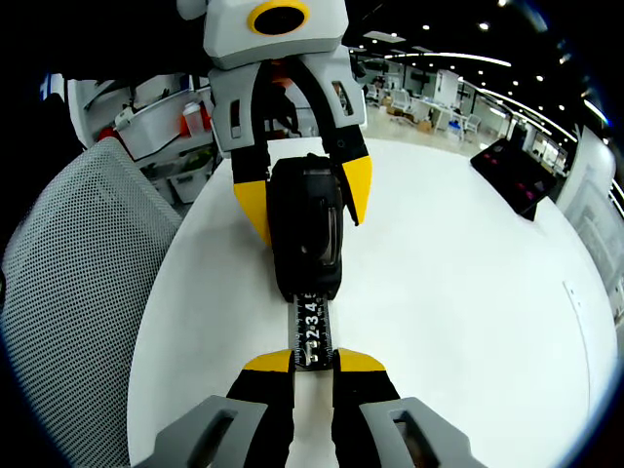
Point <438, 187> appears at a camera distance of 0.271 meters.
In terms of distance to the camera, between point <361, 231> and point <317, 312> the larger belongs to point <361, 231>.
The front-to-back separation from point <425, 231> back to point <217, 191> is 0.067 meters.
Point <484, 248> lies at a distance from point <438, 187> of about 0.128 meters.
